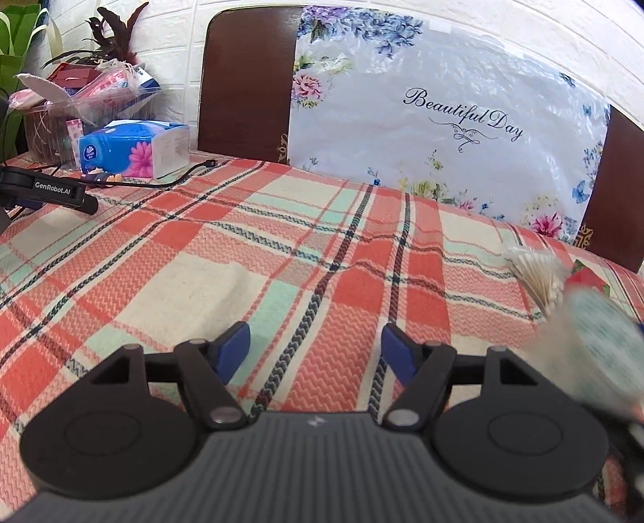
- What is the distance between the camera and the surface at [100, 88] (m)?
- The surface at [100, 88] sits about 0.300 m away.
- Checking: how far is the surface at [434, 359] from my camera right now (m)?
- 0.088 m.
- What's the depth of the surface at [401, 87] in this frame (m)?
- About 0.323 m.
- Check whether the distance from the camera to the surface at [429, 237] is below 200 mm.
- no
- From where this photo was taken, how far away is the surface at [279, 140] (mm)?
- The surface at [279, 140] sits about 407 mm away.
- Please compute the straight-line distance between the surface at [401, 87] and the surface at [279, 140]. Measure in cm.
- That's roughly 18.6 cm.
